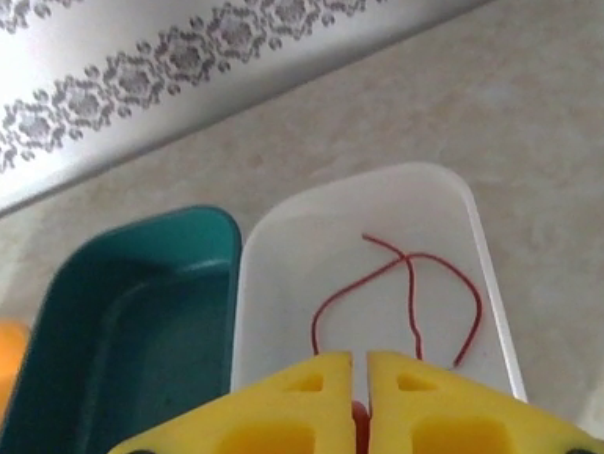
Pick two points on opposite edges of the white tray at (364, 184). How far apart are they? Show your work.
Real size ≈ 16.6 cm
Edge pixels: (238, 299), (496, 278)
Apparent size = sqrt((496 - 238)^2 + (299 - 278)^2) = 259 px
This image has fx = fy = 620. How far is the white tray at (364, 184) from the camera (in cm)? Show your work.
Distance from the camera = focal length * real size / apparent size = 620 * 16.6 / 259 = 39.7 cm
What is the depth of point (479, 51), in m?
0.58
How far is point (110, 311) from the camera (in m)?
0.51
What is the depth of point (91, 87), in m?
0.63
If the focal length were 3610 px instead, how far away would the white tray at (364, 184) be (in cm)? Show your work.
Distance from the camera = focal length * real size / apparent size = 3610 * 16.6 / 259 = 231.4 cm
